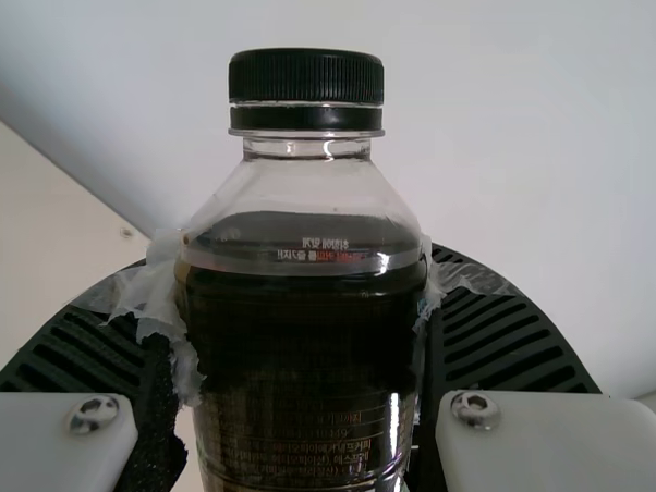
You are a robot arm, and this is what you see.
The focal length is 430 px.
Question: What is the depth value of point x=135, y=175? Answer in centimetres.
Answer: Looks like 59.2 cm.

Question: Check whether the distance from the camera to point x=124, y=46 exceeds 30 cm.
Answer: Yes.

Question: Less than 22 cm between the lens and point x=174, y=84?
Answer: No.

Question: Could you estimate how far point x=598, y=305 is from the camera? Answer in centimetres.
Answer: 103.5 cm from the camera.

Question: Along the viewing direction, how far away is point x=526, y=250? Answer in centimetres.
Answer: About 78.4 cm.

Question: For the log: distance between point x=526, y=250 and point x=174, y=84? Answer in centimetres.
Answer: Straight line: 65.3 cm.

